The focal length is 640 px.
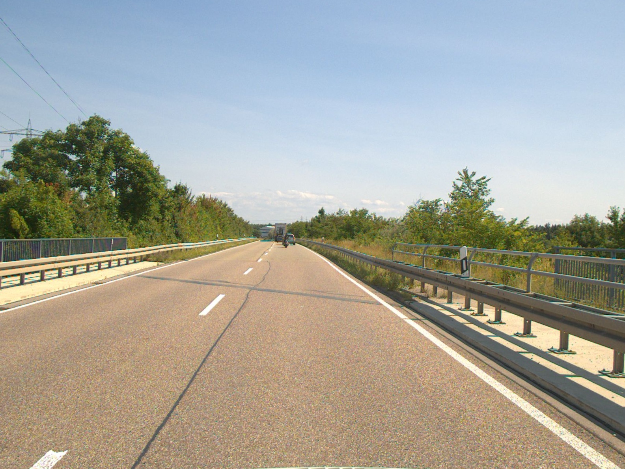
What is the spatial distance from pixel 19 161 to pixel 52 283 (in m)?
25.5

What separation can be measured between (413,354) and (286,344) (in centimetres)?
176

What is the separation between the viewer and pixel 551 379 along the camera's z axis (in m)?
6.63

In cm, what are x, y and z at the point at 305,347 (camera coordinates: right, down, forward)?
(-9, 145, 860)

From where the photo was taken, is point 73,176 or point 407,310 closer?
point 407,310

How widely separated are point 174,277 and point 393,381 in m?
16.3

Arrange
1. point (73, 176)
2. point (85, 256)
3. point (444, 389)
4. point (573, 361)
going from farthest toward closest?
point (73, 176) > point (85, 256) > point (573, 361) > point (444, 389)

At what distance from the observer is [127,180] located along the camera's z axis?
46.1 m

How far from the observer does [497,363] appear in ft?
25.7

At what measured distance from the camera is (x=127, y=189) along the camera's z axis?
143 feet

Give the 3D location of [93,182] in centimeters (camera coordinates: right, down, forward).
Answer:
(-1263, -287, 3660)

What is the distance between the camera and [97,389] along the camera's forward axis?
6.17 meters

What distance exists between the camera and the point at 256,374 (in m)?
6.96

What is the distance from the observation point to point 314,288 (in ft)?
60.2

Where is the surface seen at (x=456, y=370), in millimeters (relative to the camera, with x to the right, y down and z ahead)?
(1653, 1486, 7320)

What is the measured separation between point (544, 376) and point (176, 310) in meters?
7.92

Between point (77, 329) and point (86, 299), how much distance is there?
484 centimetres

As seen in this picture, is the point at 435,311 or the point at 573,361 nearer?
the point at 573,361

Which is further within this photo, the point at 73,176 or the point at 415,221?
the point at 415,221

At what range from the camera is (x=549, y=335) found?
9.59 metres

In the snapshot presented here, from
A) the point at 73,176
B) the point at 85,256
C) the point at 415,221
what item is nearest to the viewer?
the point at 85,256

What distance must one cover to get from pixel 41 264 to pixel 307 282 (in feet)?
26.9

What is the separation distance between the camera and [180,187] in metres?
58.5
